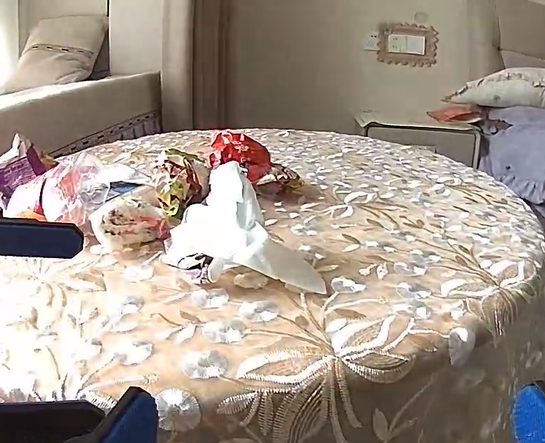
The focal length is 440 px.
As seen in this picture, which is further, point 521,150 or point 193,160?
point 521,150

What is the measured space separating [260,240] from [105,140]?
3.086ft

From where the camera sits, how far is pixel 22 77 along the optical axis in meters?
1.43

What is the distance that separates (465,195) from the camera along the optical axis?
1.593 feet

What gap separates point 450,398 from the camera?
9.55 inches

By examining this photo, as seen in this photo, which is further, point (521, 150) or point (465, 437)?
point (521, 150)

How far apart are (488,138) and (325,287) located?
1.51m

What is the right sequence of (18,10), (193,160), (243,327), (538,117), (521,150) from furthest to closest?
(18,10) → (538,117) → (521,150) → (193,160) → (243,327)

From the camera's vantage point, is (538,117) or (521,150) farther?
(538,117)

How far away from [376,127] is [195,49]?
73.5 centimetres

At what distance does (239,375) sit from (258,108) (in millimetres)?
1860

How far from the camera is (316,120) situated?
1.98 metres

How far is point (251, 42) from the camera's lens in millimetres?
1866

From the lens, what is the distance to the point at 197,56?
1391 mm

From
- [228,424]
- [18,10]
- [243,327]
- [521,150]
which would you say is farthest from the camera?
[18,10]

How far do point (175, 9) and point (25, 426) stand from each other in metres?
1.43

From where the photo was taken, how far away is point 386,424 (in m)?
0.21

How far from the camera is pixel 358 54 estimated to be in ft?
6.09

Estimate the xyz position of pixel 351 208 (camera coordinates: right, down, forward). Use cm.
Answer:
(8.0, -1.3, 44.1)

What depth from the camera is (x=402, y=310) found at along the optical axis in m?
0.26

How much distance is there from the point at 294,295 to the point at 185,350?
87 millimetres

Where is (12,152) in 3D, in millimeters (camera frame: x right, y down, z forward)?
(-305, -87, 447)

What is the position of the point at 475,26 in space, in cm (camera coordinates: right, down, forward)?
(85.5, -89.2, 167.0)
